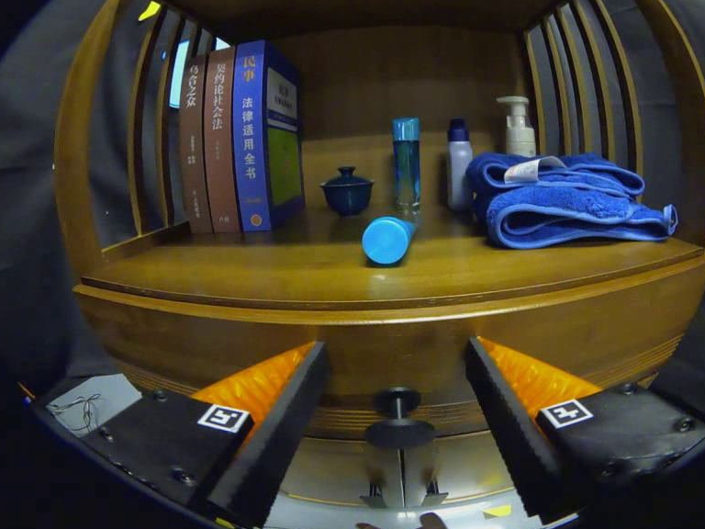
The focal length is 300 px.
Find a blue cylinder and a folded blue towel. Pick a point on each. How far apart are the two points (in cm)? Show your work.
Blue cylinder: at (389, 240), depth: about 19.7 cm
Folded blue towel: at (573, 203), depth: about 19.7 cm
Gap across the image: about 14.0 cm
Depth gap = 19.7 - 19.7 = 0.0 cm
Straight-line distance = sqrt(gap across the image^2 + depth gap^2) = sqrt(14.0^2 + 0.0^2) = 14.0 cm
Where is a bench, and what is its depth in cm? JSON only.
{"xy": [240, 272], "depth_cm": 19.1}
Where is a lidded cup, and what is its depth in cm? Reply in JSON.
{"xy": [347, 189], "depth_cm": 36.5}
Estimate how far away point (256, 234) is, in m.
0.305
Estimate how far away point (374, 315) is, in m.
0.140
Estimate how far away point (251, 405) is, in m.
0.076
